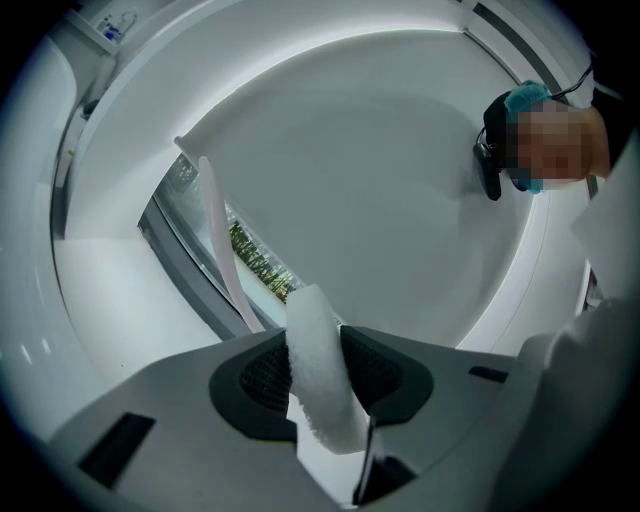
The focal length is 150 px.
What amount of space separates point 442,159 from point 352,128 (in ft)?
0.59

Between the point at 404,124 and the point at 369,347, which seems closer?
the point at 369,347

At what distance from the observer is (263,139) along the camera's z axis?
216 mm

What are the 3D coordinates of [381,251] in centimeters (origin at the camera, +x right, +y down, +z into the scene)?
(9.9, -0.6, 23.0)

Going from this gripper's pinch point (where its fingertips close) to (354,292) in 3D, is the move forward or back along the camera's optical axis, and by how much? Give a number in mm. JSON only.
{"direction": "forward", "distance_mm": 129}

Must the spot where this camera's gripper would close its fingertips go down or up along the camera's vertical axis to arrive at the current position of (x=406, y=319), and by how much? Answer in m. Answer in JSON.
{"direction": "down", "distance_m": 0.063}

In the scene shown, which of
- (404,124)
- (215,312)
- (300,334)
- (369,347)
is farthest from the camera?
(215,312)

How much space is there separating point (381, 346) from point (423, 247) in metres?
0.23

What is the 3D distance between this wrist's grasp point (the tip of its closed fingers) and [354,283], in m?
0.14

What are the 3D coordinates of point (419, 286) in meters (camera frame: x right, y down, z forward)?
(0.175, 0.054, 0.235)

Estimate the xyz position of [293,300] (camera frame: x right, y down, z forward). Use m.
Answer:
(-0.018, 0.031, 0.100)

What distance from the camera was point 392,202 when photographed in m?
0.22

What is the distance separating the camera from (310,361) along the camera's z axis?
0.07 metres

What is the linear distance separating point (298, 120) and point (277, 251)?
233mm

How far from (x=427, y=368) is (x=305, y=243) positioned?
8.28 inches

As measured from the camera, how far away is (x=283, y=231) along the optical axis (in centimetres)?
23.0

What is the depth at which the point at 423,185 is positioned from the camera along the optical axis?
21.8 centimetres

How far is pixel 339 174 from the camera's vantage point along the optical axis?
22.0 centimetres

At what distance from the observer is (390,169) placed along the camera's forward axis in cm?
21.7

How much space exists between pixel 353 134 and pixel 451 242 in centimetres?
25.8

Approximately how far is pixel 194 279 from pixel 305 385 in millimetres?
436

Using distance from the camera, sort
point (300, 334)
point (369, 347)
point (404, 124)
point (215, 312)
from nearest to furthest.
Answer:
point (369, 347), point (300, 334), point (404, 124), point (215, 312)

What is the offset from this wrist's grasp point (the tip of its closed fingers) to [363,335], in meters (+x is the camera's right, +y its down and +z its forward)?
(0.016, -0.011, -0.036)

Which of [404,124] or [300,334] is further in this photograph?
[404,124]

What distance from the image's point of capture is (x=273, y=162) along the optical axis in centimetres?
22.0

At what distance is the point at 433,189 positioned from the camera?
218 millimetres

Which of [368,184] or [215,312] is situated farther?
[215,312]
